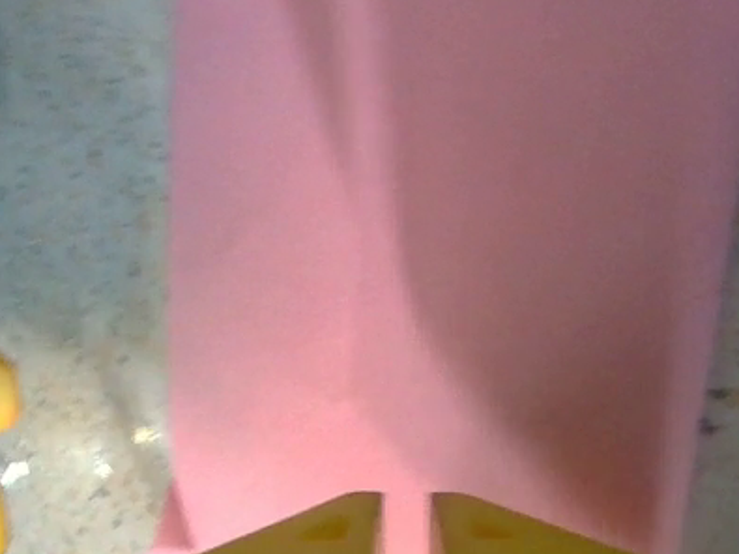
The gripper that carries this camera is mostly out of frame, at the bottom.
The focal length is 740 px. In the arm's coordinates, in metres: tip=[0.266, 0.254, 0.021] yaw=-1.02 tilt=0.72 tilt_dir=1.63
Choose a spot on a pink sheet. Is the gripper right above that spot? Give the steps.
Pink sheet: pixel (474, 19)
Spot straight below the gripper: (463, 491)
Offset right in the picture ≈ 0.003 m
Offset up in the picture ≈ 0.064 m
Picture right, in the arm's axes = (cos(yaw), sin(yaw)) = (cos(-1.02), sin(-1.02)) = (0.523, -0.852)
Picture up, in the arm's axes = (-sin(yaw), cos(yaw)) = (0.852, 0.523)
Move = offset right × picture right + offset up × picture up = 0.003 × (0.523, -0.852) + 0.064 × (0.852, 0.523) = (0.056, 0.031) m
Target = tip + move = (0.266, 0.254) + (0.056, 0.031) = (0.322, 0.285) m
Distance to move = √(0.056² + 0.031²) = 0.064 m
Lined up (within 0.02 m)? 0.064 ≥ 0.02, so no
